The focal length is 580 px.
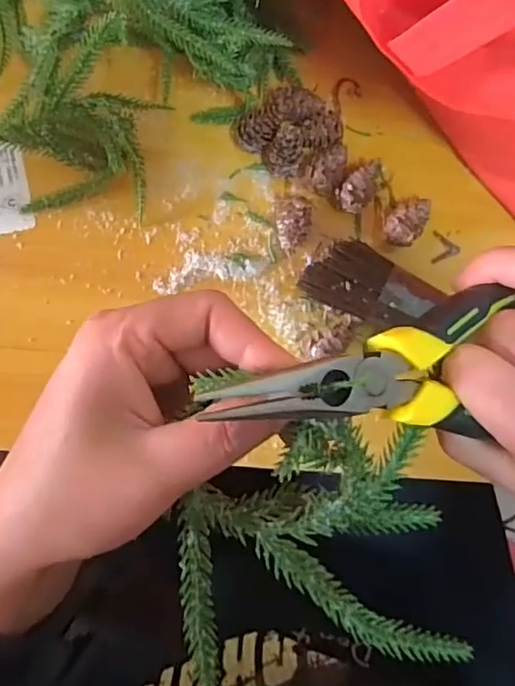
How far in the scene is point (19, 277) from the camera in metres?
0.345

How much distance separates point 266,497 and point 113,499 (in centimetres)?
5.9

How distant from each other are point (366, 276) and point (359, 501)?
0.173 m

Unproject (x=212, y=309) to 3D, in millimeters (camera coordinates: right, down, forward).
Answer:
(-15, -11, 189)

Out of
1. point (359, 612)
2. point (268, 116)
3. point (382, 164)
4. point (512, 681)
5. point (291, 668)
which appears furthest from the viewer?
point (512, 681)

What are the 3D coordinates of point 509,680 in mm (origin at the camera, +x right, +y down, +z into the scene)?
(178, 235, 451)

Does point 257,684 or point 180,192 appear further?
point 180,192

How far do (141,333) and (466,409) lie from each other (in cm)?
10.8

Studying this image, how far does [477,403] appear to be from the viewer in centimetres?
19.2

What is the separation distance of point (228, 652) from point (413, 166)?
0.987 ft

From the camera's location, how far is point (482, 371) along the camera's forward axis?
7.51 inches

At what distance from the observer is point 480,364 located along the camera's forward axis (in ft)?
0.628

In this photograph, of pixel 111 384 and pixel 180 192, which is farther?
pixel 180 192

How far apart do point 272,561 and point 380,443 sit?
0.176ft

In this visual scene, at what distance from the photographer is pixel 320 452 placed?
18.9 centimetres

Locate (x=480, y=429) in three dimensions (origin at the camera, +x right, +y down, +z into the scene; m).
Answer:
(0.073, 0.027, 0.197)

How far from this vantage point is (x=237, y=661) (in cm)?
30.8

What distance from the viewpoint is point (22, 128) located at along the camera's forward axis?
1.019 feet

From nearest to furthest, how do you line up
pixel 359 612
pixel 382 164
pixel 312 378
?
pixel 312 378, pixel 359 612, pixel 382 164

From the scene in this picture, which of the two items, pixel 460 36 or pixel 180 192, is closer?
pixel 460 36

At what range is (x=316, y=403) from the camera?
179 millimetres

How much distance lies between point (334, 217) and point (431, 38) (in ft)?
0.481

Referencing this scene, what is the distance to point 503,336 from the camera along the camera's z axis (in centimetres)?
20.1
